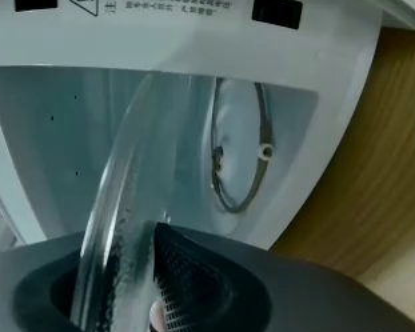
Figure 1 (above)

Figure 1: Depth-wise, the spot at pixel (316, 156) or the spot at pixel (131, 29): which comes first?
the spot at pixel (131, 29)
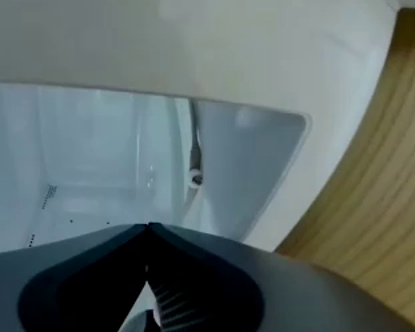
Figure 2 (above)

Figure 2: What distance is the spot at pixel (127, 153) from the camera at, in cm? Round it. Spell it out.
thirty centimetres
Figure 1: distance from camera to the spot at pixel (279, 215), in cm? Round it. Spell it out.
fifteen centimetres
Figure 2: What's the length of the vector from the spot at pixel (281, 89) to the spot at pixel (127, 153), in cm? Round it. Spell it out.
thirty centimetres
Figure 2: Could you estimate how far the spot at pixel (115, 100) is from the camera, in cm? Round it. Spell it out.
twenty-five centimetres
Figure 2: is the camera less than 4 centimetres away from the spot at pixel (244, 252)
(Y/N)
N
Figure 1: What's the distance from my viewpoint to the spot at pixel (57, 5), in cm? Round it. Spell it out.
five centimetres
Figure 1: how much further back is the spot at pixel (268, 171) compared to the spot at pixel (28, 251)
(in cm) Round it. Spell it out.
eight centimetres
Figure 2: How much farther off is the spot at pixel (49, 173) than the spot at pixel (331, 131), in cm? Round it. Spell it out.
twenty-one centimetres
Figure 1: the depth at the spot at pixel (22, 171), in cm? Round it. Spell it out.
ten centimetres
